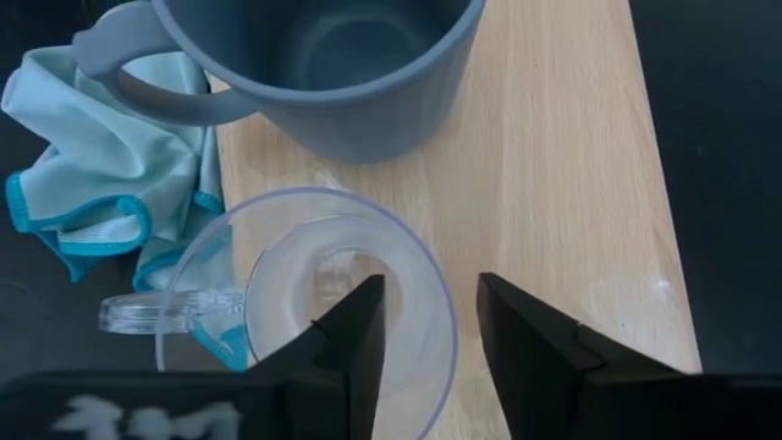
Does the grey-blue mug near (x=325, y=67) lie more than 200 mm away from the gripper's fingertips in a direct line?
no
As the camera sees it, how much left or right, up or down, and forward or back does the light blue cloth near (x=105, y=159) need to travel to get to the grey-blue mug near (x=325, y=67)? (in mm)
right: 116; up: 38; back: 20
